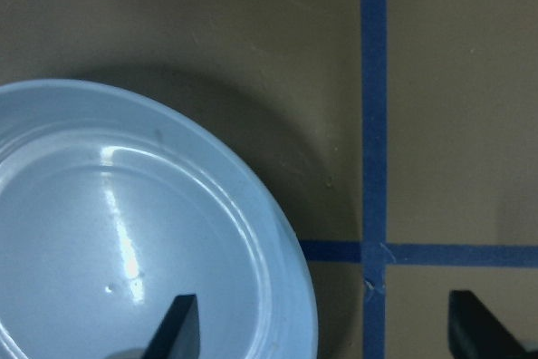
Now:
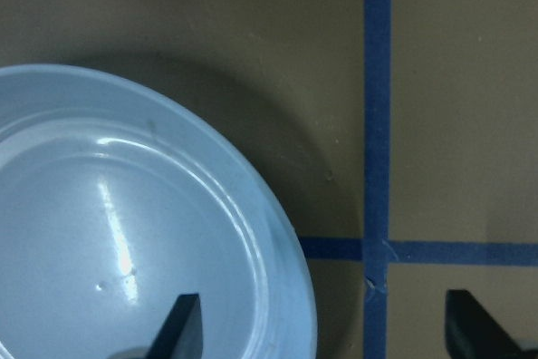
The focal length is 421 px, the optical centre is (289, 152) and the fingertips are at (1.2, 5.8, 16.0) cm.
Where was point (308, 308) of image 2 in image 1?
[310, 308]
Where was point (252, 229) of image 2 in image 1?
[255, 233]
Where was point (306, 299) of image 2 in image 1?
[307, 300]
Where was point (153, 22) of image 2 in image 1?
[159, 36]
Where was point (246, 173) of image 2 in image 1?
[249, 180]
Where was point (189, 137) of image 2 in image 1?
[194, 146]
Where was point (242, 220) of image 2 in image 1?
[245, 225]
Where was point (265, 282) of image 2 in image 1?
[268, 283]
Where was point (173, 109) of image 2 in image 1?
[177, 119]
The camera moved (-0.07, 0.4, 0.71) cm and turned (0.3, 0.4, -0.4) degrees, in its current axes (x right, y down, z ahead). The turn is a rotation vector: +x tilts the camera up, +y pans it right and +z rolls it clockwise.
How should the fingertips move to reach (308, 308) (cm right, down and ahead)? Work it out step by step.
Match in image 1: (310, 308)
Lens distortion: small
With the camera's turn undone = (310, 308) rotated by (-0.3, -0.4, 0.4) degrees = (306, 311)
Parallax in y = 311 - 308 = 3 px, too small to triangulate
Depth: about 16.3 cm
Right of the camera = (x - centre x) * depth / focal length = (308 - 289) * 16.3 / 421 = 0.7 cm
Down from the camera = (y - centre y) * depth / focal length = (308 - 152) * 16.3 / 421 = 6.0 cm
Offset = (right, down, depth) - fingertips = (0.7, 6.0, 16.3) - (1.2, 5.8, 16.0) = (-0.5, 0.2, 0.3) cm
Between the fingers? yes
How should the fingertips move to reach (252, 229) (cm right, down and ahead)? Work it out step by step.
Match in image 1: (255, 233)
Lens distortion: small
With the camera's turn undone = (255, 233) rotated by (-0.3, -0.4, 0.4) degrees = (251, 235)
Parallax in y = 235 - 229 = 6 px, too small to triangulate
Depth: about 17.1 cm
Right of the camera = (x - centre x) * depth / focal length = (252 - 289) * 17.1 / 421 = -1.5 cm
Down from the camera = (y - centre y) * depth / focal length = (229 - 152) * 17.1 / 421 = 3.1 cm
Offset = (right, down, depth) - fingertips = (-1.5, 3.1, 17.1) - (1.2, 5.8, 16.0) = (-2.7, -2.7, 1.1) cm
Between the fingers? no
